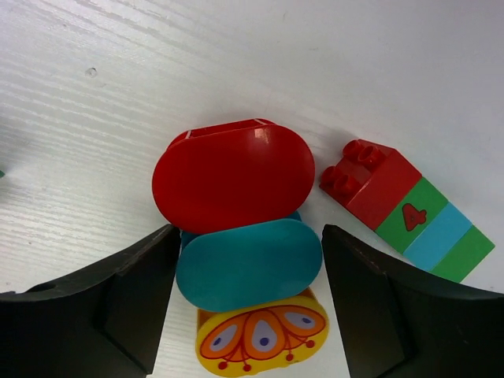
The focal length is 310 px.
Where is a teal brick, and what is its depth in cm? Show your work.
Pixel: (248, 276)
Edges: (175, 276), (321, 255)
Size in pixels = √((321 - 175)² + (276 - 255)²) = 148 px
True size ≈ 6.1 cm
Depth = focal length × true size / size in pixels = 310 × 6.1 / 148 = 12.8 cm
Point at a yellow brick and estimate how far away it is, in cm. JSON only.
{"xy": [260, 339], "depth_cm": 14.0}
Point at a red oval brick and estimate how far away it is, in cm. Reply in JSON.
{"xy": [232, 173], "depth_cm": 11.6}
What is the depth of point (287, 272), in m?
0.131
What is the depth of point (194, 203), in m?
0.117
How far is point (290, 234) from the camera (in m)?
0.127
